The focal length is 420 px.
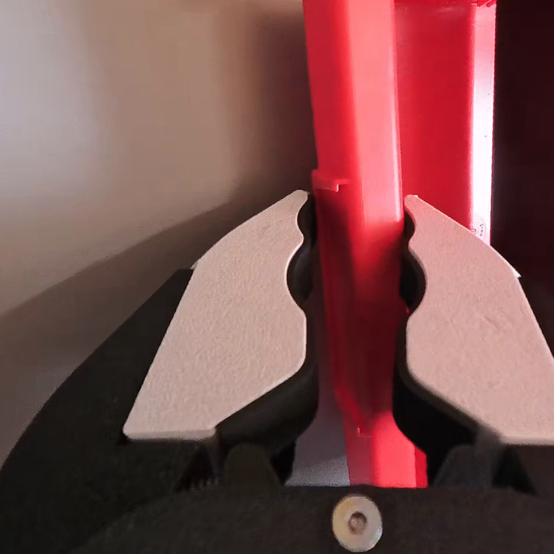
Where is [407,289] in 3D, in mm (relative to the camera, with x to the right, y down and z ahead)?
(33, 3, 102)

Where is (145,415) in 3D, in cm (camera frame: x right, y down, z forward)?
(-1.8, 2.0, 7.2)

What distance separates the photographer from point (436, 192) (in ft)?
0.520

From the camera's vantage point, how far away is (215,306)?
0.090 metres

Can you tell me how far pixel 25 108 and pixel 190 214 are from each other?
52mm

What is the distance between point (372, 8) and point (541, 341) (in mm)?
79

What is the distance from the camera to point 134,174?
141mm

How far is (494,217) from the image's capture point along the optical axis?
0.159m

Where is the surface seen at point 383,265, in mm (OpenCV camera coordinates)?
(29, -4, 110)

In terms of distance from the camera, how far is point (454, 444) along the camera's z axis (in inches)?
2.67

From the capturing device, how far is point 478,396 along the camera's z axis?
6.6 centimetres

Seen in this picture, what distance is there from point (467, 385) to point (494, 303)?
2.2 centimetres

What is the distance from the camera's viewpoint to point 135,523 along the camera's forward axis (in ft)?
0.187

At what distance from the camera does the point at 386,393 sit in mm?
126

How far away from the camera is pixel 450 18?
13.5 cm
